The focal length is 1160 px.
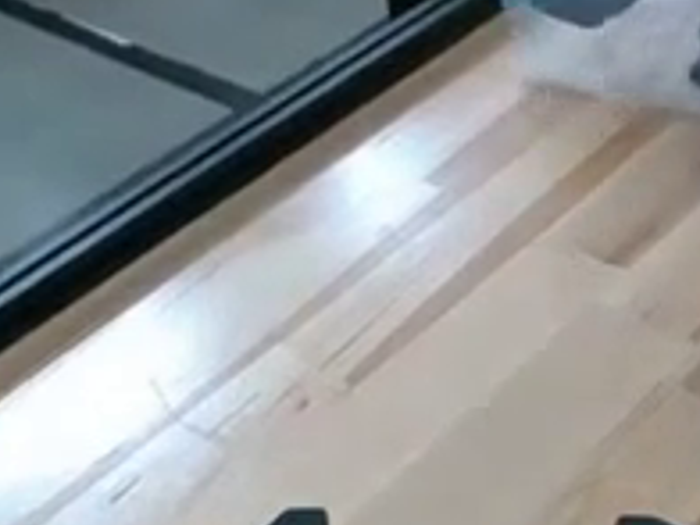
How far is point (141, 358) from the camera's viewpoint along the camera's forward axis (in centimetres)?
46.7

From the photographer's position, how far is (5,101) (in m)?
2.590

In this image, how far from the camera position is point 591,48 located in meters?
0.549

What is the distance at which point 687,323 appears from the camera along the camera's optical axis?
43.0 cm

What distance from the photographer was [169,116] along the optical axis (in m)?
2.420

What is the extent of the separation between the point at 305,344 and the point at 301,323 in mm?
13

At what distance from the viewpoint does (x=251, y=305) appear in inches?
19.03

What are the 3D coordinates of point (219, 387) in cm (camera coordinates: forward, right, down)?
(44.6, -5.0, 4.9)

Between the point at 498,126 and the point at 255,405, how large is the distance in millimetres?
203

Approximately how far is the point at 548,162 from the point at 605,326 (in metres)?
0.116

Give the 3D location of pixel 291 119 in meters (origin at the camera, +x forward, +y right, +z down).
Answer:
(0.571, -0.028, -0.068)

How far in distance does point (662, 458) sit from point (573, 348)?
0.211ft

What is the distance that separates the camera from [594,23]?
1.766 feet

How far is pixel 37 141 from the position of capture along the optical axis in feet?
7.986

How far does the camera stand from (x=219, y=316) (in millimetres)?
481

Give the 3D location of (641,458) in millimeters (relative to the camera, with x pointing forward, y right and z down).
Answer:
(381, 98, 66)
